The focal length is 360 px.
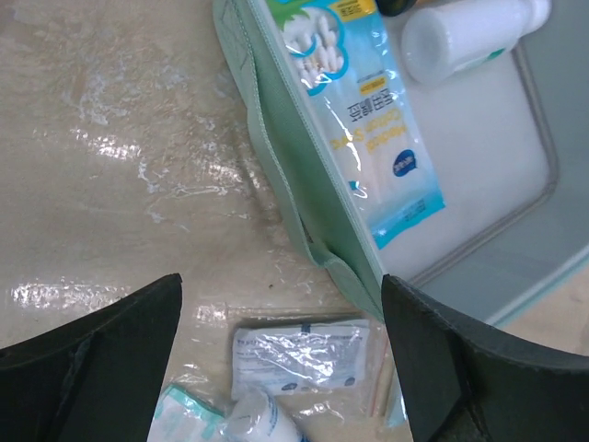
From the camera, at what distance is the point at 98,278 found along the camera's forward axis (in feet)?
0.70

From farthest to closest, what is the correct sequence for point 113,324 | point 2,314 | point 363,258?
1. point 2,314
2. point 363,258
3. point 113,324

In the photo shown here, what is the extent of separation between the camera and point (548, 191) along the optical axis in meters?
0.31

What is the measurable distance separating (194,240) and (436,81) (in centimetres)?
19.4

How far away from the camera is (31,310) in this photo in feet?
0.67

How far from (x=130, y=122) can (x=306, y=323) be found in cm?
17.2

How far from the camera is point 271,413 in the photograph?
0.22 metres

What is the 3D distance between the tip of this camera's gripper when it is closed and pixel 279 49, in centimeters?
10.2

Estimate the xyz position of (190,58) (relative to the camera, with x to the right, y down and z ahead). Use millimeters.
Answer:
(-67, -102, 219)

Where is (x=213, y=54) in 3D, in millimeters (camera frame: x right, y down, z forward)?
(-55, -106, 223)

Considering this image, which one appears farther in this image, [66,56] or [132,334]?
[66,56]

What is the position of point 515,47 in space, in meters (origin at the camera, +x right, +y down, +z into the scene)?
(0.177, -0.145, 0.291)

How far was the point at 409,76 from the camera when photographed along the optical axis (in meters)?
0.27

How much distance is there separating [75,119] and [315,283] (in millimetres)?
181

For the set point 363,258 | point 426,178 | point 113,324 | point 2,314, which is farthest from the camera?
point 426,178

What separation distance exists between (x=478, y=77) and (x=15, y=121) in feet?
1.04

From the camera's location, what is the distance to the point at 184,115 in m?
0.22

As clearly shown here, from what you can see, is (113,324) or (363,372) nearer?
(113,324)

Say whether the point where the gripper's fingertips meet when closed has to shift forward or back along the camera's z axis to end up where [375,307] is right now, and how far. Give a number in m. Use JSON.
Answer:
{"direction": "forward", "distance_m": 0.053}

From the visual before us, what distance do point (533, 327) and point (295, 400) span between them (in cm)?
23.0

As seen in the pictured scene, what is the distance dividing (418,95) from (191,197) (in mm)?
181

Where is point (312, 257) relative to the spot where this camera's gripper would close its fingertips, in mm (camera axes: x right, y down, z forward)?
(14, -7, 40)

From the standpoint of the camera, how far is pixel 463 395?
77 mm

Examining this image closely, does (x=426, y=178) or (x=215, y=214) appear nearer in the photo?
(x=215, y=214)

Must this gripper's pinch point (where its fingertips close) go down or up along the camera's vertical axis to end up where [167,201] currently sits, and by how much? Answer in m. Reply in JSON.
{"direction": "up", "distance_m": 0.039}

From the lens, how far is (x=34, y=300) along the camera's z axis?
0.672ft

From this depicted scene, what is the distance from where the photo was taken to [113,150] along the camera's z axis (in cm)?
21.1
